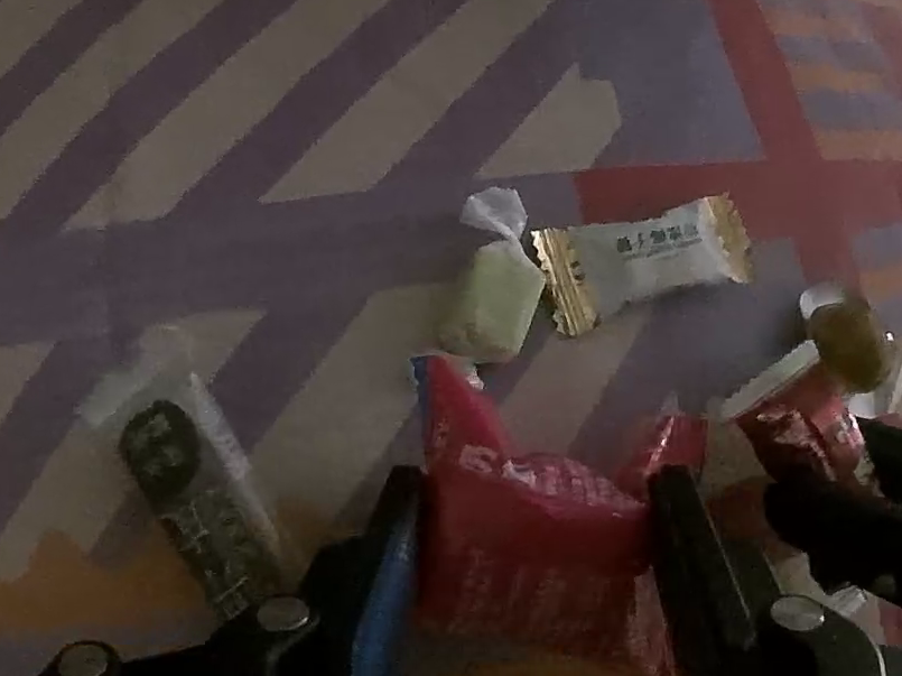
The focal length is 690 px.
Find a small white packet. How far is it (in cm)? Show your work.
Position in the image: (486, 326)
Edge pixels: (466, 270), (544, 284)
Size in the image = sqrt((544 - 466)**2 + (284 - 270)**2) = 79 px
Actual size ~ 1.8 cm
Distance = focal length * actual size / size in the image = 690 * 1.8 / 79 = 15.7 cm
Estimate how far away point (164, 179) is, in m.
0.141
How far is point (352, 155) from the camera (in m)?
0.158
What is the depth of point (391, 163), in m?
0.160
